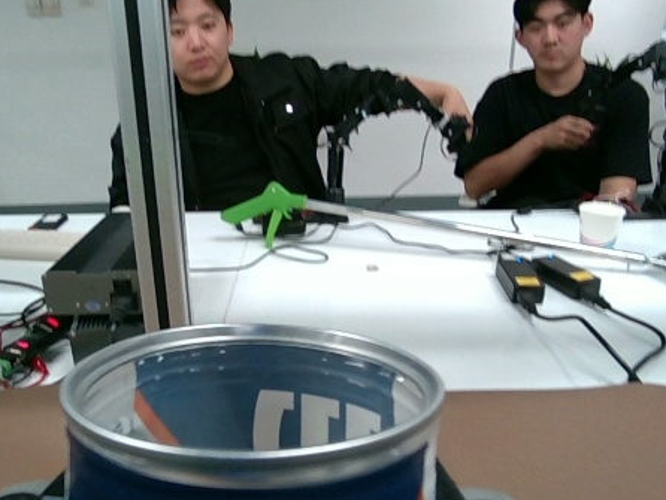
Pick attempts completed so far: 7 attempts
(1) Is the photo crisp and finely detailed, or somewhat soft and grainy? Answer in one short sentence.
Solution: The photo is somewhat soft and grainy.
(2) How distant is point [256, 494] from the white bench located at [417, 288]? Measure in centimeters. Use a full sentence.
Solution: A straight line from the white bench located at [417, 288] to point [256, 494] would be 82.7 centimetres long.
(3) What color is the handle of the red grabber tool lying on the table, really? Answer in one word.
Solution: Green
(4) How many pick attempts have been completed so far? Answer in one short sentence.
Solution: So far, 7 pick attempts have been completed.
(5) If I'm looking through this camera, how far away is point [191, 44]? Measure in centimeters. Use a full sentence.
Solution: The camera sees point [191, 44] at a depth of 139.0 centimetres.
(6) Between point [256, 494] and point [620, 81], what's closest to the camera? Use a full sentence.
Solution: Of point [256, 494] and point [620, 81], the camera is closer to point [256, 494].
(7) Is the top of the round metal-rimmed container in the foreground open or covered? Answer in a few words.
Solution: Open at the top
(8) What's the camera's distance to the white bench located at [417, 288]? Measure in centimeters. Use a full sentence.
Solution: The distance from the camera to the white bench located at [417, 288] comes out to 89.7 centimetres.
